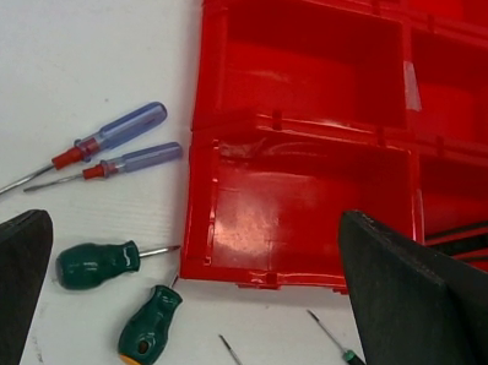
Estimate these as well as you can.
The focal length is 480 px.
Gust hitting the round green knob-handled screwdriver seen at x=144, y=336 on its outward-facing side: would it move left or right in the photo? right
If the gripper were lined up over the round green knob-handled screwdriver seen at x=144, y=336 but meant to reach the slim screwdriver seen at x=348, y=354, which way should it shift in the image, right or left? right
